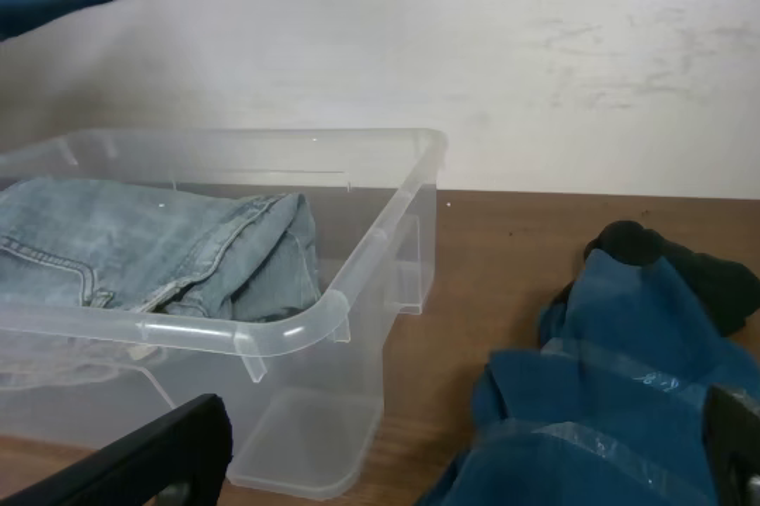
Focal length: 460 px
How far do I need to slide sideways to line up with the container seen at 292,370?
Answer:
About 6.9 centimeters left.
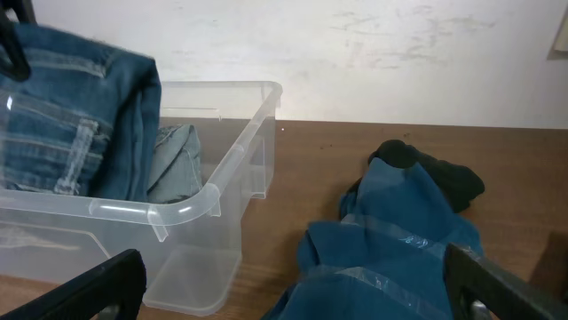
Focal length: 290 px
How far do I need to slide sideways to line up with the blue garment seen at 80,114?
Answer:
About 18.1 centimeters left.
